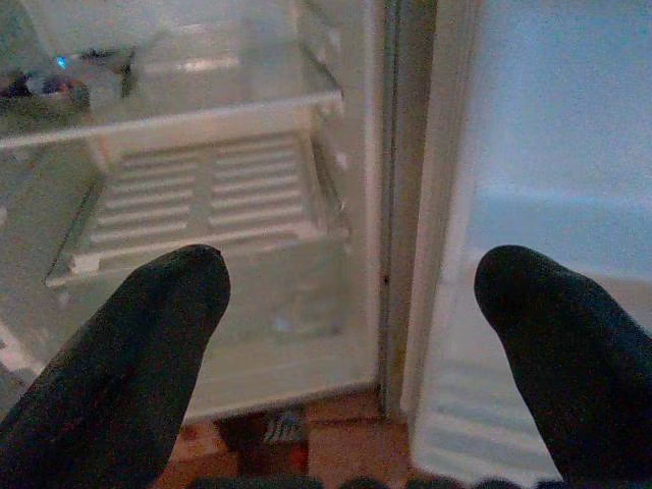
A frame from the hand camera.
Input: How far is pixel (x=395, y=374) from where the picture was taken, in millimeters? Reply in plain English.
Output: In camera coordinates, pixel (x=395, y=374) has a depth of 506mm.
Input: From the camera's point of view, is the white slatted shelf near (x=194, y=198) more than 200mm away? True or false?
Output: true
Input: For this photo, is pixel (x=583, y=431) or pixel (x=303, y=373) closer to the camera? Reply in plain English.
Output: Of pixel (x=583, y=431) and pixel (x=303, y=373), the shallower in depth is pixel (x=583, y=431).
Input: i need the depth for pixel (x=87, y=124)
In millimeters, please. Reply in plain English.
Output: The camera's distance to pixel (x=87, y=124) comes out to 393mm.
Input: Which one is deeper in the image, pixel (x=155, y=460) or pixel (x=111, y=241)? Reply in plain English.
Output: Between pixel (x=111, y=241) and pixel (x=155, y=460), the one lying at greater depth is pixel (x=111, y=241).
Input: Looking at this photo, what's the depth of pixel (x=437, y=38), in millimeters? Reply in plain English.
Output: The camera sees pixel (x=437, y=38) at a depth of 223mm.
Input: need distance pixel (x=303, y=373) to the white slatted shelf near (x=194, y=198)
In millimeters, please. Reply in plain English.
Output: Between pixel (x=303, y=373) and the white slatted shelf near (x=194, y=198), the distance is 304mm.
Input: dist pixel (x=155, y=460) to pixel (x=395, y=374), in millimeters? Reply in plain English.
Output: Pixel (x=155, y=460) and pixel (x=395, y=374) sit about 467mm from each other.
